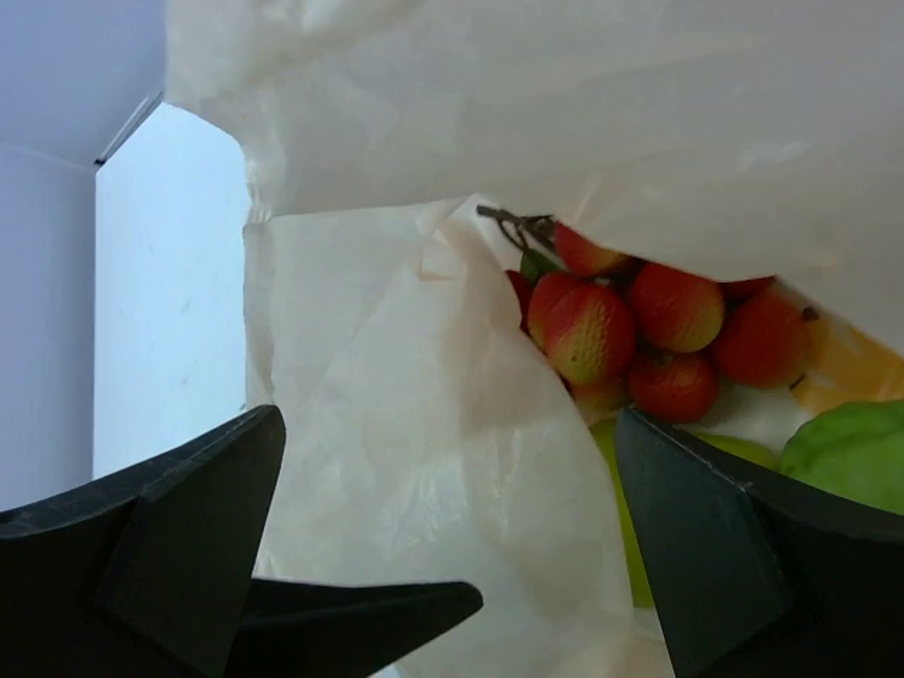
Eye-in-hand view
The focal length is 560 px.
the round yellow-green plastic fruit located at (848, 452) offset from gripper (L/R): 12 cm right
